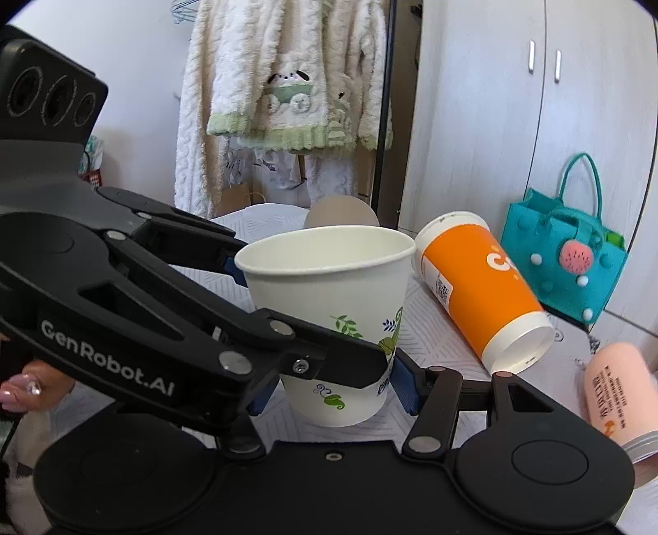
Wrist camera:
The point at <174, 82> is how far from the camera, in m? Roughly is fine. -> About 1.01 m.
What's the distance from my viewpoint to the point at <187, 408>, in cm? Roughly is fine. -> It's roughly 6 cm from the lens.
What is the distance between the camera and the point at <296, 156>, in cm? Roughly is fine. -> I'd estimate 116 cm.
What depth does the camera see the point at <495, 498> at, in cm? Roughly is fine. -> It's about 4 cm away.
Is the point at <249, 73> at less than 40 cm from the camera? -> no
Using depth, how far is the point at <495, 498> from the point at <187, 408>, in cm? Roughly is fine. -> Roughly 6 cm.
